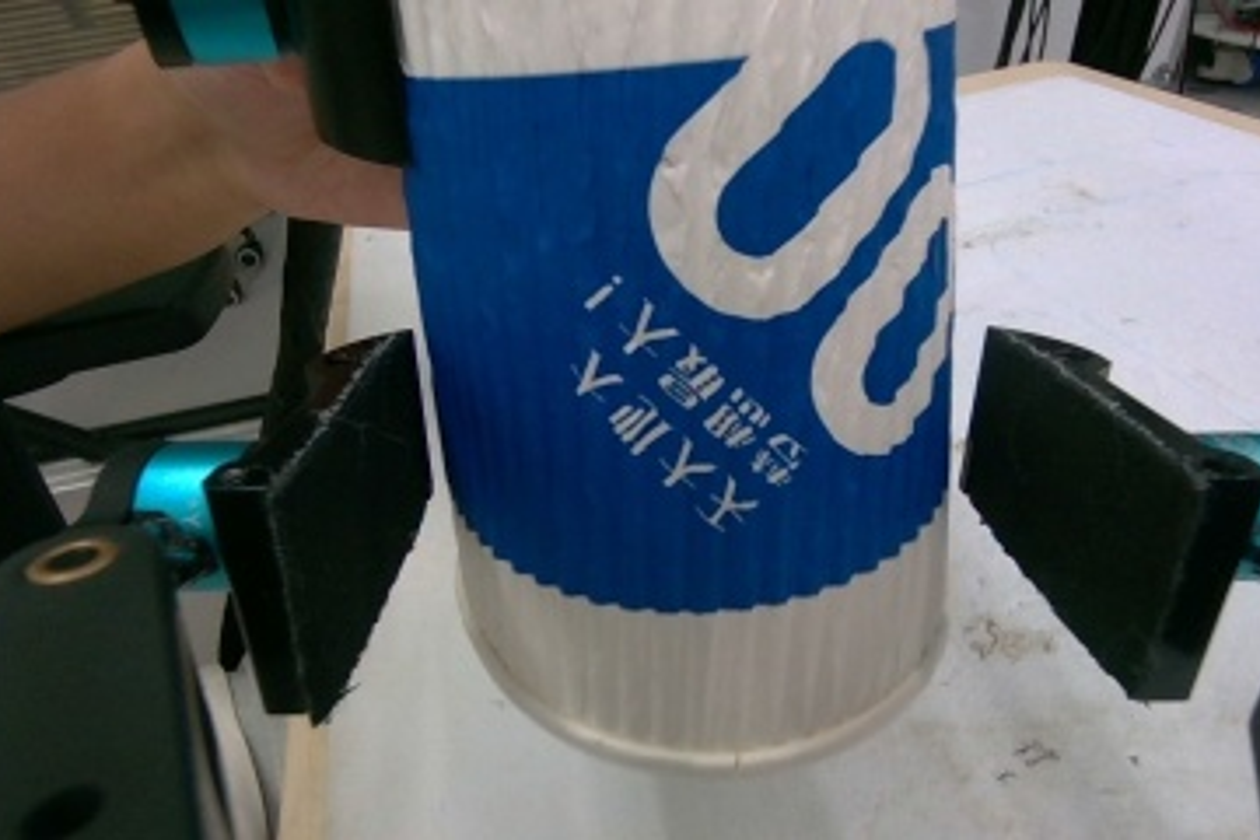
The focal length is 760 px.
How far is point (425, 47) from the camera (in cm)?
7.6
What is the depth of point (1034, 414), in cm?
9.6
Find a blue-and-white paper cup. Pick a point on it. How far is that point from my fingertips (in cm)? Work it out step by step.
Where the fingertips would meet: at (696, 477), depth ≈ 11.2 cm
Blue-and-white paper cup: at (680, 173), depth ≈ 7.4 cm
Forward = object depth - fingertip depth = 7.4 - 11.2 = -3.8 cm
Right of the fingertips ≈ -0.5 cm
Down from the fingertips ≈ -3.3 cm
Straight-line distance = √(forward² + right² + down²) = √((-3.8)² + (-0.5)² + (-3.3)²) = 5.1 cm
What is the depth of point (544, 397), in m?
0.084
